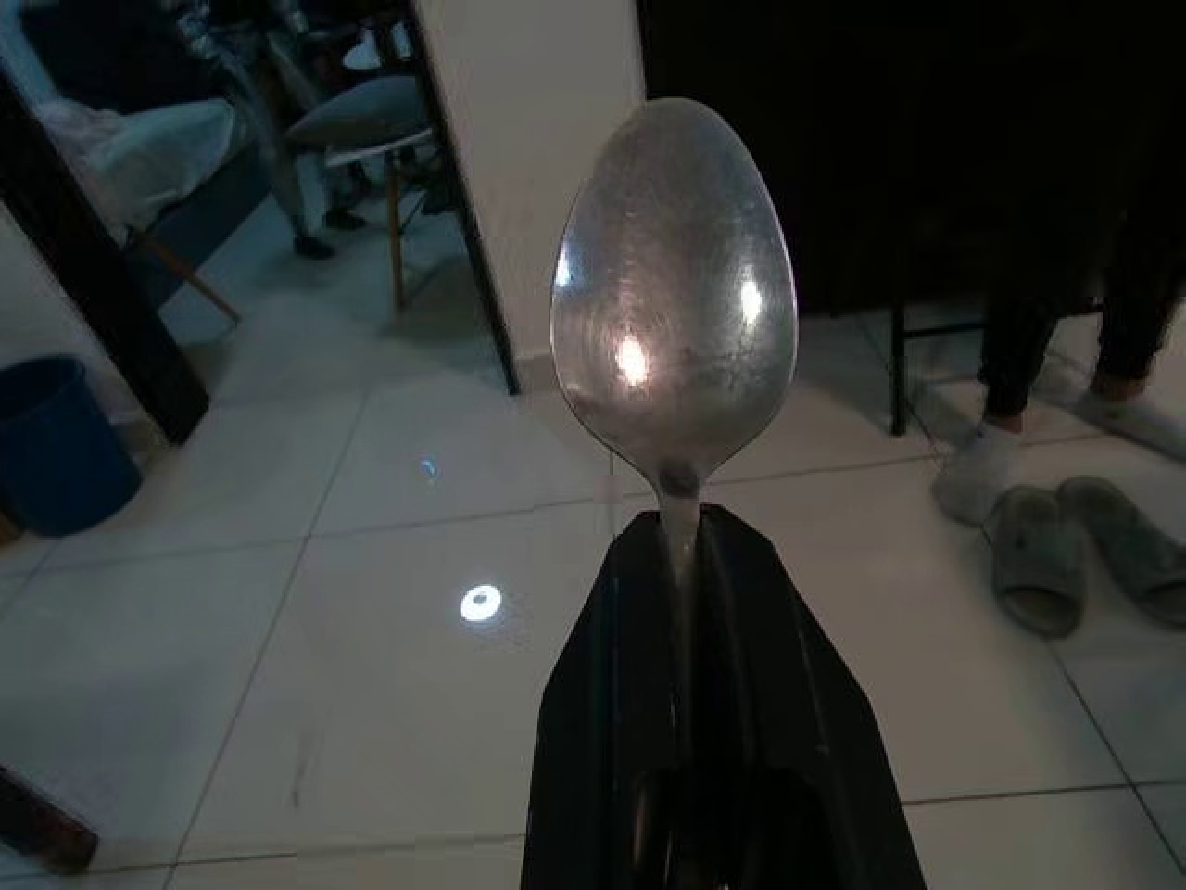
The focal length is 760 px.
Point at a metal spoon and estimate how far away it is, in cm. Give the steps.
Position in the image: (673, 306)
Edges: (555, 367), (794, 367)
Size in pixels = 794 − 555 = 239 px
Actual size ≈ 3.7 cm
Distance = focal length × actual size ÷ size in pixels = 760 × 3.7 ÷ 239 = 11.8 cm
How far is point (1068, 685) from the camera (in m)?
0.865
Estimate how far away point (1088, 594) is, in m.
0.942
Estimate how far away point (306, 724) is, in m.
0.990
